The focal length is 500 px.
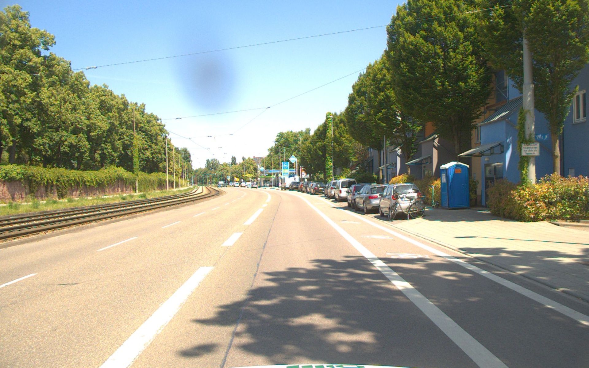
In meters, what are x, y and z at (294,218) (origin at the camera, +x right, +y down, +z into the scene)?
(-0.20, 1.52, 20.98)

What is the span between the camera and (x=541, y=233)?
47.3 ft

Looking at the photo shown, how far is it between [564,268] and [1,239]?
594 inches

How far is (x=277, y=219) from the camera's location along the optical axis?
2030cm

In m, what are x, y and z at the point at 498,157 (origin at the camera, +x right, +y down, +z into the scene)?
(9.20, -1.05, 22.92)

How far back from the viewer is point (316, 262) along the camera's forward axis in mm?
9542

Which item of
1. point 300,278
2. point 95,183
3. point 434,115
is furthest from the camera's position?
point 95,183

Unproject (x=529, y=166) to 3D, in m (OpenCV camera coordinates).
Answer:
(10.20, -0.63, 21.96)

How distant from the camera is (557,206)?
679 inches

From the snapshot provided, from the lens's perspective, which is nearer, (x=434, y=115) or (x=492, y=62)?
(x=492, y=62)

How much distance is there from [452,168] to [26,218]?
21487 millimetres

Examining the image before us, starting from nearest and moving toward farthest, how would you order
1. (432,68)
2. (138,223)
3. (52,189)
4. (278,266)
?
(278,266) → (138,223) → (432,68) → (52,189)

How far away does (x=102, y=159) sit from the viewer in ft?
237

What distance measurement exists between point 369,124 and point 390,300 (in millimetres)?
35157

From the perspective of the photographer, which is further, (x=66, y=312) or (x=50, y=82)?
(x=50, y=82)

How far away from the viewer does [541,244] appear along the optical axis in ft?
39.8

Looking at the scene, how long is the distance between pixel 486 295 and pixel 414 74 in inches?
850

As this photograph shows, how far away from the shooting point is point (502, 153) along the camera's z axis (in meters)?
22.4

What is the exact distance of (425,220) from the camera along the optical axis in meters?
19.9

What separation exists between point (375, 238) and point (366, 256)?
12.3ft

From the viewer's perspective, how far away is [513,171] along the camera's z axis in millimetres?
22049

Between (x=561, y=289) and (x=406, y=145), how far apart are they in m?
32.8

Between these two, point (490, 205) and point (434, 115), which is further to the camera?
point (434, 115)
